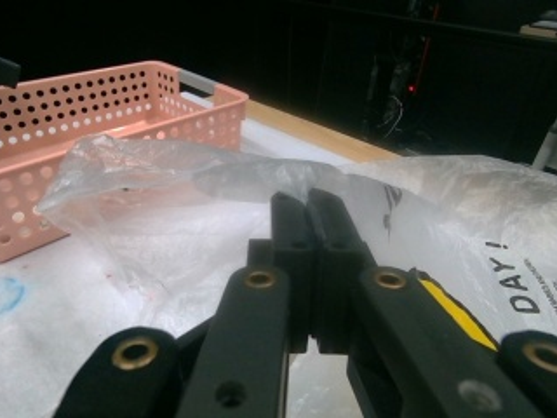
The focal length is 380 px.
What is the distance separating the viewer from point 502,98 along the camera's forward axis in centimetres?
156.6

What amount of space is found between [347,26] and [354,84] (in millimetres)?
237

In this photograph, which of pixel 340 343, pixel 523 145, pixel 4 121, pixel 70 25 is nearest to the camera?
pixel 340 343

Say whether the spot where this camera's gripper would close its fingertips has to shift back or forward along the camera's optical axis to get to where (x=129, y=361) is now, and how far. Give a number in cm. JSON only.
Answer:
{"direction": "back", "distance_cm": 5.6}

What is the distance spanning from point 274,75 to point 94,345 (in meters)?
1.401

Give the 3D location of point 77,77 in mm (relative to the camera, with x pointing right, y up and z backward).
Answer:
(-258, 168, -477)

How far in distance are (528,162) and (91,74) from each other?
1583 mm

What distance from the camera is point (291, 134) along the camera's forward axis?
571mm

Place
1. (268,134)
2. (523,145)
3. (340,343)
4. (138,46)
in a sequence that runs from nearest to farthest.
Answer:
(340,343), (268,134), (138,46), (523,145)

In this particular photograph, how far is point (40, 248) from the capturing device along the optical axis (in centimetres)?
32.6

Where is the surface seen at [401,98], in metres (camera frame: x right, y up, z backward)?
(0.632, 0.571, -1.959)

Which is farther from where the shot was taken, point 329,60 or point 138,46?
point 329,60

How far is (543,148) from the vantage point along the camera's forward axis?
55.55 inches

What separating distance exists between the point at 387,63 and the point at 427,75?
22.3cm

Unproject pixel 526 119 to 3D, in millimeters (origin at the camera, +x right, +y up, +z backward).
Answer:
(935, 339, -1433)

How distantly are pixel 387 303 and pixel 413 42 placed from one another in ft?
6.778

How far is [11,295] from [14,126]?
257mm

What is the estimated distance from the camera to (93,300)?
0.921 feet

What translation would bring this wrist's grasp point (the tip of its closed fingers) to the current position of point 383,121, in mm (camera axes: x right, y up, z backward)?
(541, 466, -1870)

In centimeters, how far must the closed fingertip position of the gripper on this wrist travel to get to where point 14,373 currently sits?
22.9

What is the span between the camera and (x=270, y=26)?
1.399m

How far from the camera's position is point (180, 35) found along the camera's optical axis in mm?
1186

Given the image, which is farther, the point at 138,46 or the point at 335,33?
the point at 335,33

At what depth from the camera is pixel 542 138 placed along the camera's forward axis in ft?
4.660

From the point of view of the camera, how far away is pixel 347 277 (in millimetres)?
80

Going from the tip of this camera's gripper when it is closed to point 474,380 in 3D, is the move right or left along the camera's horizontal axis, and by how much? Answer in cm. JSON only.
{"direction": "right", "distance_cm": 1.9}

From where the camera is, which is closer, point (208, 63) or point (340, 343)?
point (340, 343)
